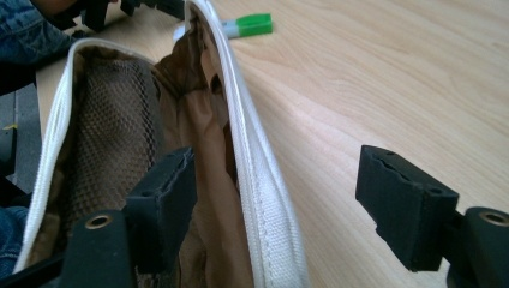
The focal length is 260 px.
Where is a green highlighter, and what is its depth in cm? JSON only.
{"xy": [251, 25], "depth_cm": 30.2}
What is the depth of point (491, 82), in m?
0.220
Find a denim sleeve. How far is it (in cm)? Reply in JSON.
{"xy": [33, 40], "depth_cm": 31.3}
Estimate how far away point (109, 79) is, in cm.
18.1
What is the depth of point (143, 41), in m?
0.345
